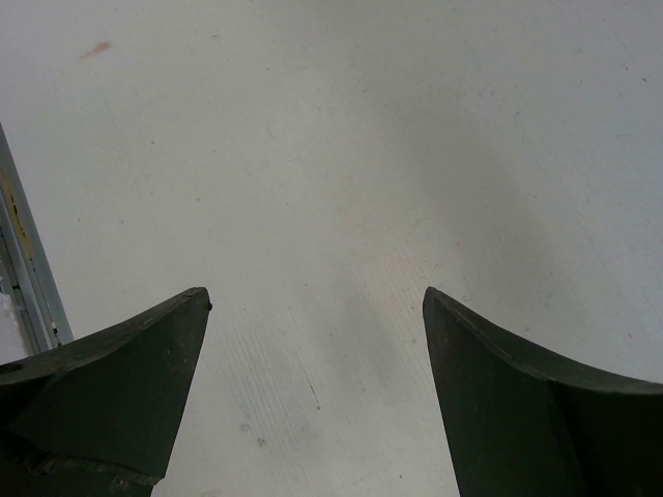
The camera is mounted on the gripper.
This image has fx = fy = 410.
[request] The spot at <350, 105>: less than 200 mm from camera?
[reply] No.
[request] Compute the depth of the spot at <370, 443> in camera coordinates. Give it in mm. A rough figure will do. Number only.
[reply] 283
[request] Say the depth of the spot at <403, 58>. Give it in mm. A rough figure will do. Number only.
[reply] 327
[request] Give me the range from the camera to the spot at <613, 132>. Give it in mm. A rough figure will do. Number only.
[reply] 302
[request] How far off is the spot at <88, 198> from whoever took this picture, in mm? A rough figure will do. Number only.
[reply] 333
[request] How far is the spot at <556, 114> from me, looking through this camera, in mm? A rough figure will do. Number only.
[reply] 308
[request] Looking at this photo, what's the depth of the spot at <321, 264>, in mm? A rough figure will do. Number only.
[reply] 306
